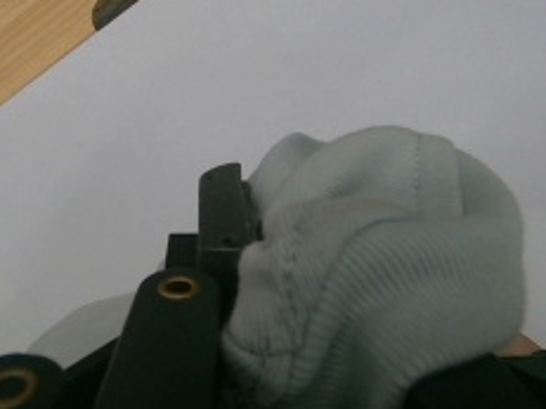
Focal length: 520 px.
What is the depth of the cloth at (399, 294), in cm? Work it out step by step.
Actual span ≈ 3.9 cm
Edges: (239, 294), (523, 294)
Span in the image = 523 − 239 = 284 px
Depth = focal length × actual span ÷ span in the image = 520 × 3.9 ÷ 284 = 7.1 cm
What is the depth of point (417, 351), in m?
0.06
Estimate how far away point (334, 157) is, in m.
0.09
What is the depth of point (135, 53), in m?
0.38
